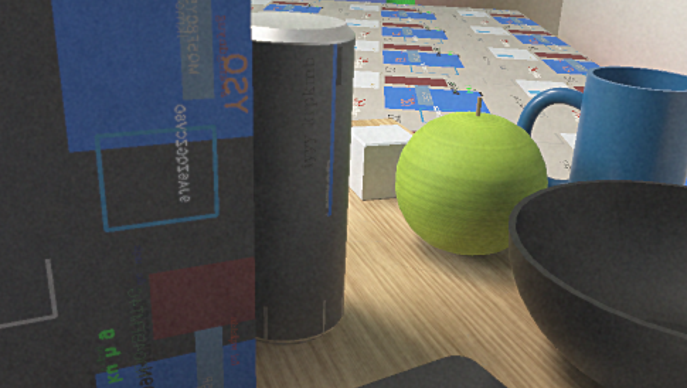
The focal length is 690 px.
Distance from camera: which is greater, the box located at (x=94, y=179) or the cube located at (x=376, y=160)?
That would be the cube.

How far does the point at (x=224, y=130) lie from the point of view of this shot? Round it.
It's about 0.22 metres away.

The can located at (x=301, y=172) and the point at (x=656, y=145): which of them is farther from the lens?
The point at (x=656, y=145) is the more distant one.

Straight-line distance, the box located at (x=94, y=179) to the cube located at (x=376, y=160)? Round it.
approx 0.25 metres

Find the real distance, not the image one, between the point at (x=224, y=130) and the can located at (x=301, y=172). Round it.
I'd say 0.05 metres.

Next, the distance between the point at (x=241, y=50) and the point at (x=656, y=145). Round it.
Best guess: 0.25 metres.

